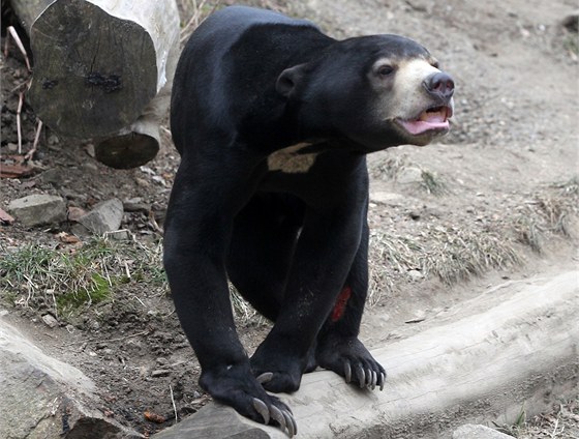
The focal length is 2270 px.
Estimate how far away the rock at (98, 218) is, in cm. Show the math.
Opposite edges: (78, 222), (123, 205)
Actual size ≈ 28.2 cm
Apparent size = √((123 − 78)² + (222 − 205)²) = 48 px
Distance from the camera = focal length × actual size ÷ apparent size = 2270 × 28.2 ÷ 48 = 1333.6 cm
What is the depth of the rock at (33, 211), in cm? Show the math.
Opposite edges: (9, 213), (66, 205)
Actual size ≈ 33.6 cm
Apparent size = √((66 − 9)² + (213 − 205)²) = 58 px
Distance from the camera = focal length × actual size ÷ apparent size = 2270 × 33.6 ÷ 58 = 1315.0 cm
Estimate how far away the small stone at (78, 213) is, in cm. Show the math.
Opposite edges: (68, 213), (85, 213)
Actual size ≈ 10.7 cm
Apparent size = 85 − 68 = 17 px
Distance from the camera = focal length × actual size ÷ apparent size = 2270 × 10.7 ÷ 17 = 1428.8 cm
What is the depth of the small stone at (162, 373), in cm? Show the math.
Opposite edges: (151, 374), (171, 371)
Actual size ≈ 10.4 cm
Apparent size = √((171 − 151)² + (374 − 371)²) = 20 px
Distance from the camera = focal length × actual size ÷ apparent size = 2270 × 10.4 ÷ 20 = 1180.4 cm
